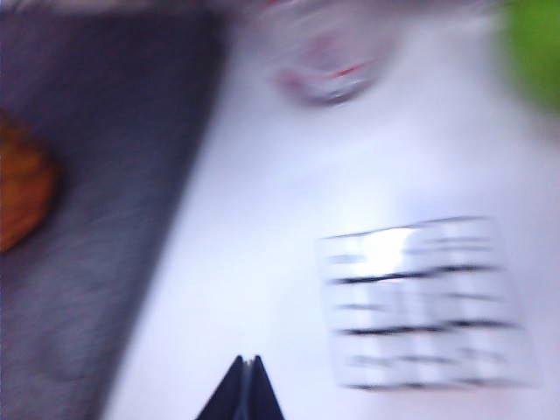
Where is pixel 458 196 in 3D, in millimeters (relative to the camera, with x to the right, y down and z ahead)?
(91, -6, 210)

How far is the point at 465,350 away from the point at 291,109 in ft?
0.59

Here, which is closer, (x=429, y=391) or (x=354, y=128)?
(x=429, y=391)

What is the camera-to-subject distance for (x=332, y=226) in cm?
22.7

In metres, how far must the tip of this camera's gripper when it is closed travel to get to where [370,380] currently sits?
0.07

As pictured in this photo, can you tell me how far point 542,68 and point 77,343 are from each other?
0.28 metres

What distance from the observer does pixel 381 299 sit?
0.498ft

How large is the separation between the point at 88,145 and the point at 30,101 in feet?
0.29

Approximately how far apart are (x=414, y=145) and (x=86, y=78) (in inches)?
9.69

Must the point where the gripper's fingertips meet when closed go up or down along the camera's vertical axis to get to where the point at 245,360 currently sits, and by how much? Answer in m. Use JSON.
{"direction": "down", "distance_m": 0.046}

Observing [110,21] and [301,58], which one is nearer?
[301,58]

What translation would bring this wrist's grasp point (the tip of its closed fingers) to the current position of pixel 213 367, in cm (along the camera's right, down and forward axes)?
(-3.2, 5.2, 12.9)

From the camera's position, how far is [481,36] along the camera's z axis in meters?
0.23

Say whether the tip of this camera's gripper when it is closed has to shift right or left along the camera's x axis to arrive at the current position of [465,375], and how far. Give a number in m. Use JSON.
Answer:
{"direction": "right", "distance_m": 0.070}

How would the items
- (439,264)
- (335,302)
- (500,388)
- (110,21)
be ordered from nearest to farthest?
(439,264) → (500,388) → (335,302) → (110,21)

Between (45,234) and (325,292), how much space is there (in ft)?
0.63

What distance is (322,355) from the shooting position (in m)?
0.21

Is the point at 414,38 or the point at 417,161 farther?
the point at 414,38

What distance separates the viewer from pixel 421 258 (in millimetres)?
152

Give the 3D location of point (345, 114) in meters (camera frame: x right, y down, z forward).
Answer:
(0.037, -0.059, 0.248)

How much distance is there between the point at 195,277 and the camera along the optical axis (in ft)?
0.81

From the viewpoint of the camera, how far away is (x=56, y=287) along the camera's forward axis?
0.826 ft

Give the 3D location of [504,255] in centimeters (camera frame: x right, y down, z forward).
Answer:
(10.6, 2.3, 19.4)

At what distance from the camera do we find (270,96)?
0.892 feet

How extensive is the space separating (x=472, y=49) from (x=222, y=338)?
0.22m

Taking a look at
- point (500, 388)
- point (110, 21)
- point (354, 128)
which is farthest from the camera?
point (110, 21)

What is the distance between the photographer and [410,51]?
24.7 centimetres
